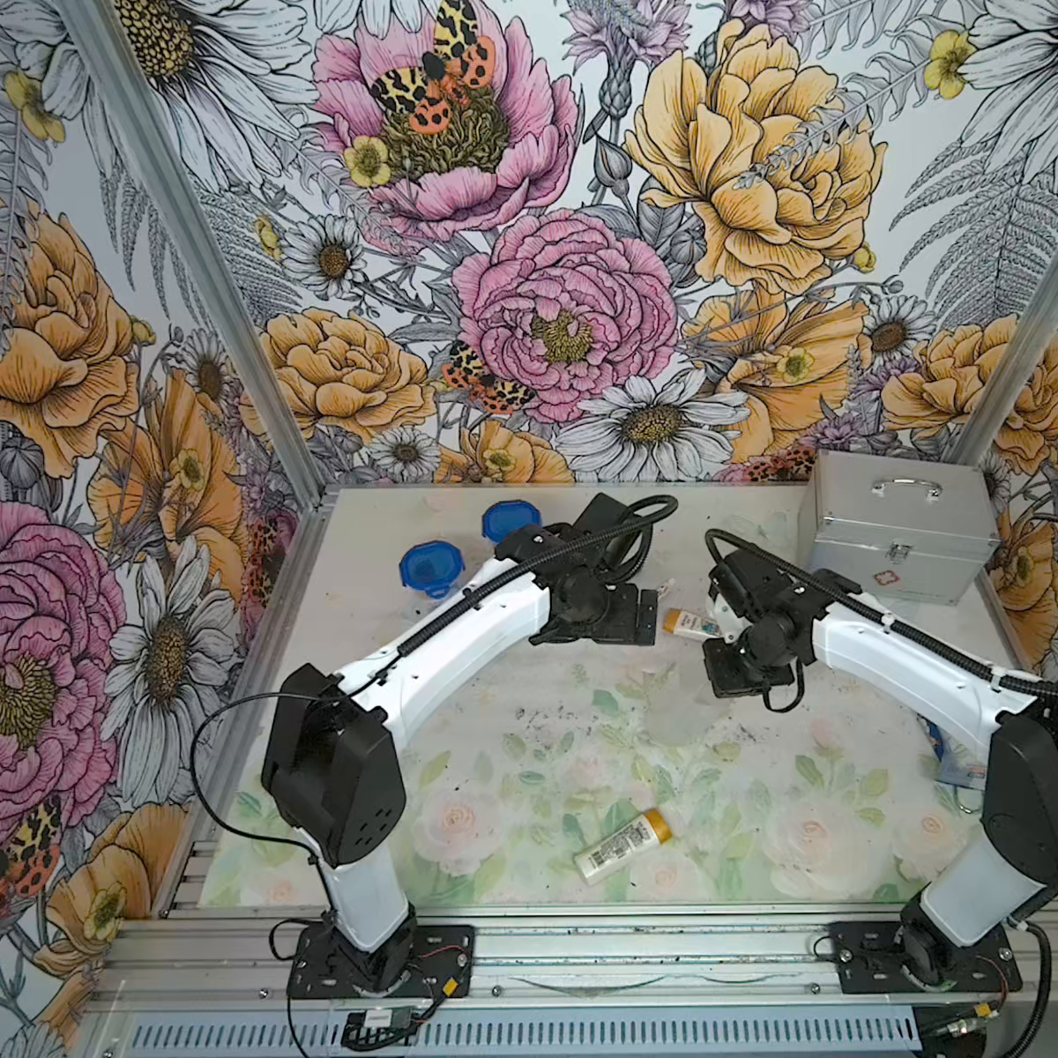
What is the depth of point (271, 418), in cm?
111.2
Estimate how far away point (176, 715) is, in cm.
88.0
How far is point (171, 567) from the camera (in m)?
0.877
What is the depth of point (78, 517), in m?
0.719
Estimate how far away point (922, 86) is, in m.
0.792
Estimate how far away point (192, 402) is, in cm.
92.1
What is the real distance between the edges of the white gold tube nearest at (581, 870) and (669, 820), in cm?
12.3
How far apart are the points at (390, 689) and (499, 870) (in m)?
0.448
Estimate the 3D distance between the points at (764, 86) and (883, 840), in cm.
93.5
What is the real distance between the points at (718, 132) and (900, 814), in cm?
89.1
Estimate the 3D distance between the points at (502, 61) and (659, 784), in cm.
90.7
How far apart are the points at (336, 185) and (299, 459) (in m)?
0.497
